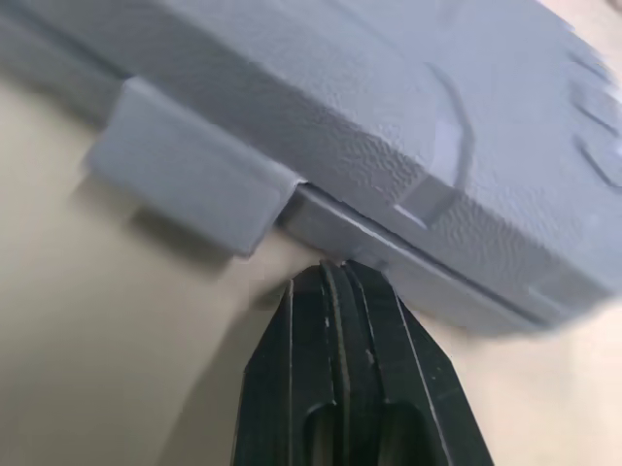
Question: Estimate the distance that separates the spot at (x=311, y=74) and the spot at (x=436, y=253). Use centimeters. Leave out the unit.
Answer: 4.6

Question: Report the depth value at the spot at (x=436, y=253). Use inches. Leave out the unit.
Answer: 3.3

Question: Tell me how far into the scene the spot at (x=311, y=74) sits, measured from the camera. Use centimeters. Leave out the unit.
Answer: 6.4

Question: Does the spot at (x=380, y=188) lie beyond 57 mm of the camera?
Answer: Yes.

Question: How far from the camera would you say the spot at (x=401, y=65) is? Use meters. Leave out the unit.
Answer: 0.075

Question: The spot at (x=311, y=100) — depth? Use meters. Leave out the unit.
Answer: 0.064

